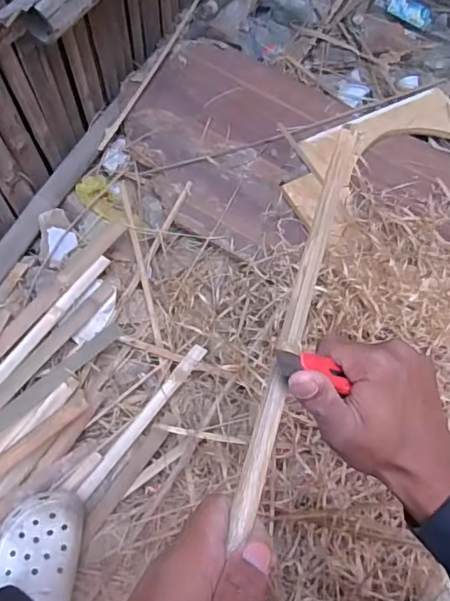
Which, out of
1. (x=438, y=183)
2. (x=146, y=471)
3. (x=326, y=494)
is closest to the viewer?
(x=326, y=494)

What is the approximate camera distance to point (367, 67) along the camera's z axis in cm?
110.3

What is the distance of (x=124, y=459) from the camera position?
73.7 cm

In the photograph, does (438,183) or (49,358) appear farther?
(438,183)

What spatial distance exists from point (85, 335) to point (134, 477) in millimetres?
235

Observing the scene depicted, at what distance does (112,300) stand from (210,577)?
25.61 inches

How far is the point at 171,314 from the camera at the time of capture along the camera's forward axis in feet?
2.742

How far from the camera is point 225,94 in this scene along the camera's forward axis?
996 millimetres

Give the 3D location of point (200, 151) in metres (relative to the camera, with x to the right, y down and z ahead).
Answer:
(-0.046, -0.284, 0.952)

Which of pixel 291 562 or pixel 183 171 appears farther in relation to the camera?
pixel 183 171

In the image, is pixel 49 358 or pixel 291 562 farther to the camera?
pixel 49 358

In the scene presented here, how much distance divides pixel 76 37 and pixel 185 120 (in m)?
0.239

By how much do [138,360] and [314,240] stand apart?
527mm

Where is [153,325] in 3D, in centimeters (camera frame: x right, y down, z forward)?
(-11.6, 4.0, 82.5)

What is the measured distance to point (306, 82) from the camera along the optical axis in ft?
3.516

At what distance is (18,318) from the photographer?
30.70 inches

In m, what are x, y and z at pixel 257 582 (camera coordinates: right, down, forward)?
(0.015, 0.128, 0.233)

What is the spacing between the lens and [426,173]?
0.948m

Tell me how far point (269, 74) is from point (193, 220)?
0.386 meters

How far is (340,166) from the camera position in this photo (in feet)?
1.207

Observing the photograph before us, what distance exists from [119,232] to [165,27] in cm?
56.1

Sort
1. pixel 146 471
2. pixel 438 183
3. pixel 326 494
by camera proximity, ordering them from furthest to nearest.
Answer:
pixel 438 183
pixel 146 471
pixel 326 494

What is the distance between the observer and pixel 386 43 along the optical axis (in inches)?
44.43
